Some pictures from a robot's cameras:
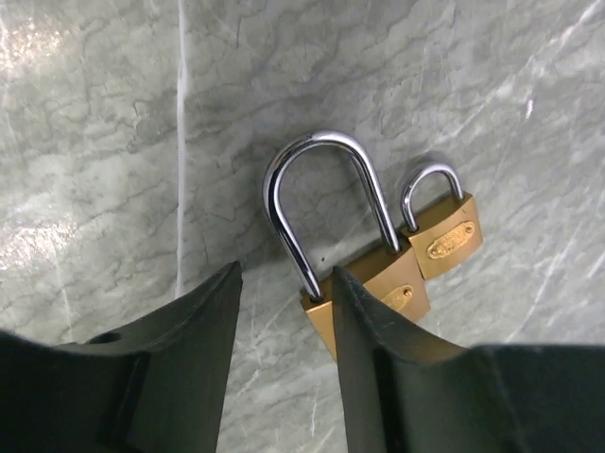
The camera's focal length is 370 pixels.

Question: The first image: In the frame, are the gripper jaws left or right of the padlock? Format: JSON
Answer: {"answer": "left"}

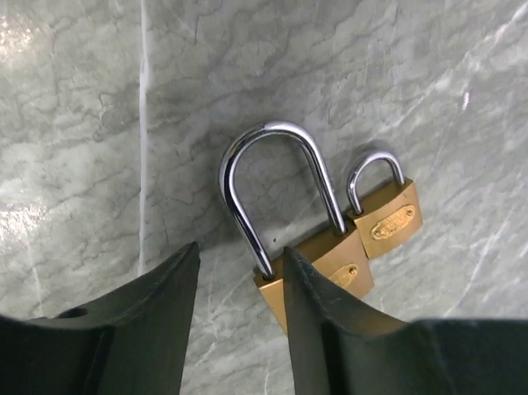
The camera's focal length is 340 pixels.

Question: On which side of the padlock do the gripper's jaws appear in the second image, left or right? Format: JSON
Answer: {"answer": "left"}

